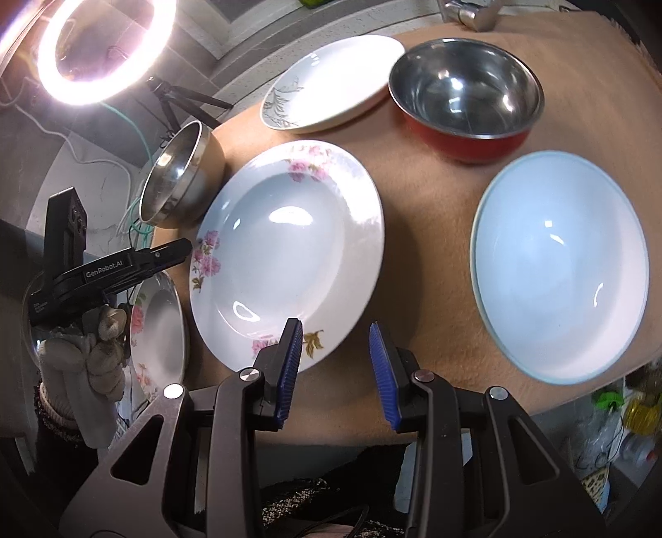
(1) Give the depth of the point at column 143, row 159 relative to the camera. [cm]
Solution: Roughly 52.3 cm.
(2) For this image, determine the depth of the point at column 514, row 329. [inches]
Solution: Maybe 4.1 in.
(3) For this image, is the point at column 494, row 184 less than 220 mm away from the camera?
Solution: yes
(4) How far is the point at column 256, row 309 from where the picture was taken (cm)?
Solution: 21.0 cm, roughly.
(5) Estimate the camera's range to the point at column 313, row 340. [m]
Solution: The point at column 313, row 340 sits about 0.158 m away.
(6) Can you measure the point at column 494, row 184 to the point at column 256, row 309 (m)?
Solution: 0.195 m
